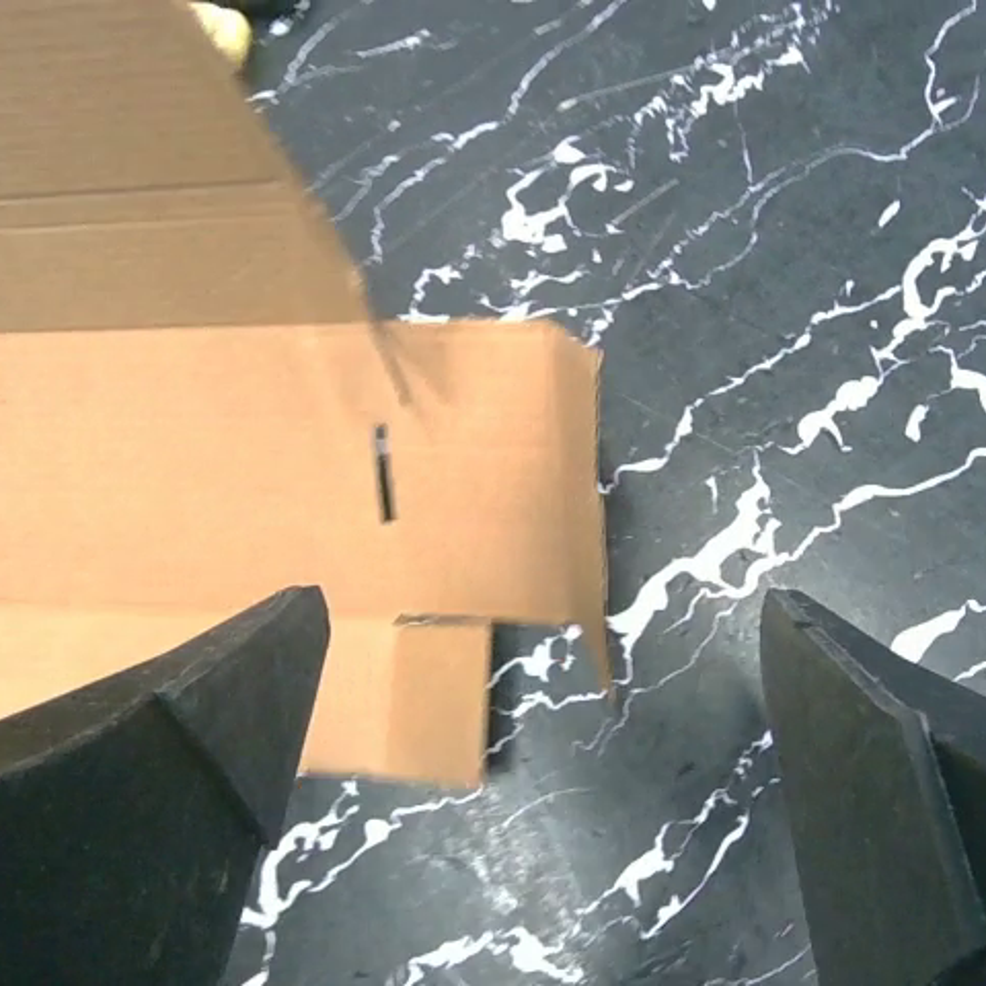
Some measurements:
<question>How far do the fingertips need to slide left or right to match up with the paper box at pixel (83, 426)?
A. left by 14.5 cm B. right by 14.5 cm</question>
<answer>A</answer>
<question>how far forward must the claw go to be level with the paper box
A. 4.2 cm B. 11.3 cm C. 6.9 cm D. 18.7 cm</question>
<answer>B</answer>
